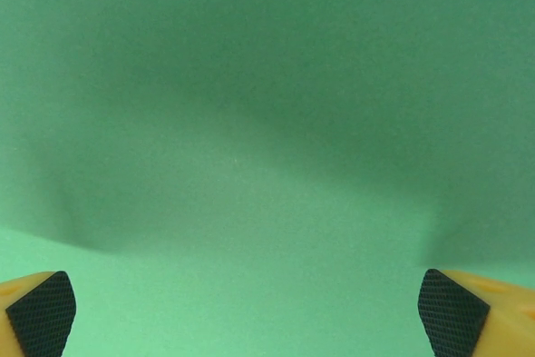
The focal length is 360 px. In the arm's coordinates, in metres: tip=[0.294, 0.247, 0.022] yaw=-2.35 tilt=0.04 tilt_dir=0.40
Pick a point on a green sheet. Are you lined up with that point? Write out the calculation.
Green sheet: pixel (245, 117)
Spot straight below the gripper: (247, 258)
Gap right in the image ~ 0.000 m
Gap up in the image ~ 0.043 m
Image right, in the arm's axes = (cos(yaw), sin(yaw)) = (cos(-2.35), sin(-2.35)) = (-0.703, -0.711)
Image up, in the arm's axes = (-sin(yaw), cos(yaw)) = (0.711, -0.703)
Move = gap right * image right + gap up * image up = 0.000 * (-0.703, -0.711) + 0.043 * (0.711, -0.703) = (0.031, -0.030) m
New position = tip + move = (0.294, 0.247) + (0.031, -0.030) = (0.325, 0.217) m
Length of the move = sqrt(0.031**2 + (-0.030)**2) = 0.043 m
Lined up (within 0.02 m)? 0.043 >= 0.02, so no
